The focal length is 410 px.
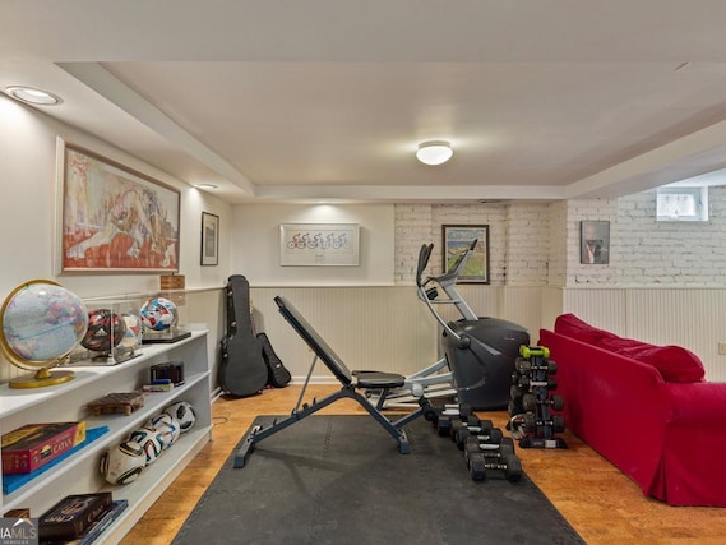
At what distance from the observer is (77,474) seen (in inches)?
86.4

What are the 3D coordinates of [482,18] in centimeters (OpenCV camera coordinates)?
(39, -82, 134)

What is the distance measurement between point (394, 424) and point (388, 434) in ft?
0.76

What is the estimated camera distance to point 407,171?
3929 mm

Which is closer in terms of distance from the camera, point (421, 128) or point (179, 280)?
point (421, 128)

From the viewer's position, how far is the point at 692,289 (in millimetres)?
4552

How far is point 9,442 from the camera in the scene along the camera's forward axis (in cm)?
166

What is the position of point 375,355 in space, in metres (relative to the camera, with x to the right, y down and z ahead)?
(0.16, 1.01, 5.03)

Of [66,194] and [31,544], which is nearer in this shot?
[31,544]

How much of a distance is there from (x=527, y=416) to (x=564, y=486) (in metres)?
0.62

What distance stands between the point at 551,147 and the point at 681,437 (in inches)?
82.5

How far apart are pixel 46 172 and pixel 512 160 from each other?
3.26 m

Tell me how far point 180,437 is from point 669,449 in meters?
3.09

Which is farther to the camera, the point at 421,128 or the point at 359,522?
the point at 421,128

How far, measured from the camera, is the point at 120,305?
264cm

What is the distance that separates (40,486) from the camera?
5.15 ft

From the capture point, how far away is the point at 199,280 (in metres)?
4.10

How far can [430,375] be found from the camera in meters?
4.39

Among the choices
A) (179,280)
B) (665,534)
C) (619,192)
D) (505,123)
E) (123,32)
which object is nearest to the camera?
(123,32)

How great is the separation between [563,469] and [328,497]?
1.58 m

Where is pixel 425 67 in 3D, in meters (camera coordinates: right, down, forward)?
(0.29, -0.96, 1.93)

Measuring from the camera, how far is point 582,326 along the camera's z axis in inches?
140

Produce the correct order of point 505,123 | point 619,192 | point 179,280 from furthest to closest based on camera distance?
point 619,192 > point 179,280 > point 505,123
